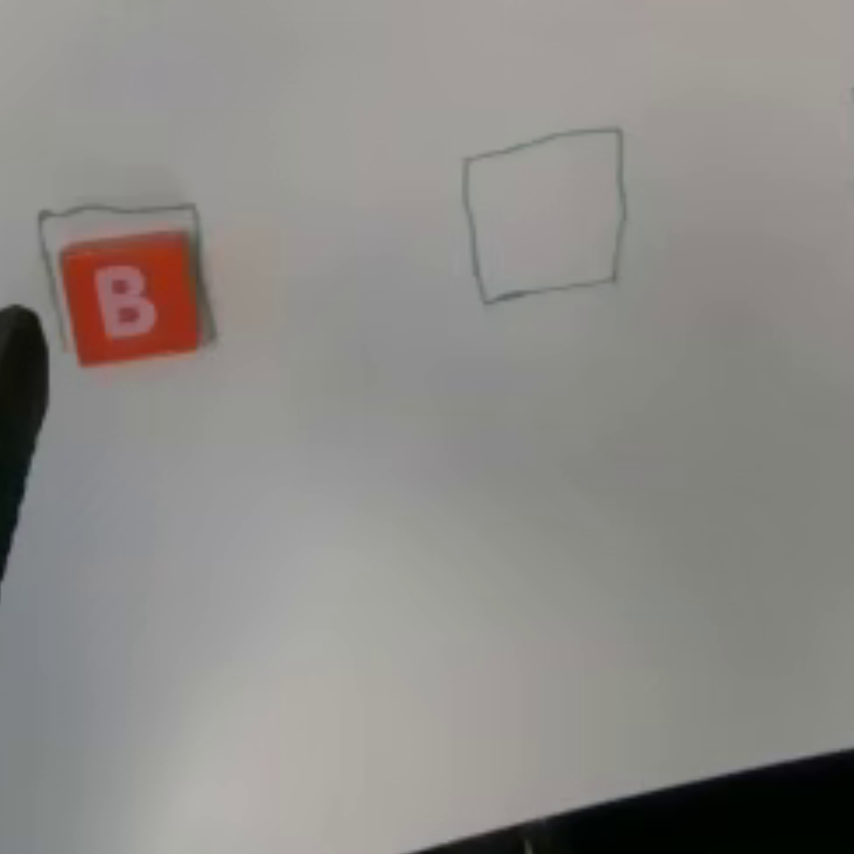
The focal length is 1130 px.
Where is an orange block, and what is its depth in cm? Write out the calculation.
Location: (131, 278)
Edges: (69, 307), (197, 288)
Size in pixels = √((197 − 69)² + (307 − 288)²) = 129 px
Physical size ≈ 3.2 cm
Distance from the camera = focal length × physical size ÷ size in pixels = 1130 × 3.2 ÷ 129 = 28.0 cm
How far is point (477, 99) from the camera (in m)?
0.289
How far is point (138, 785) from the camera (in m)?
0.334
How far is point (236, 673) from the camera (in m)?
0.327
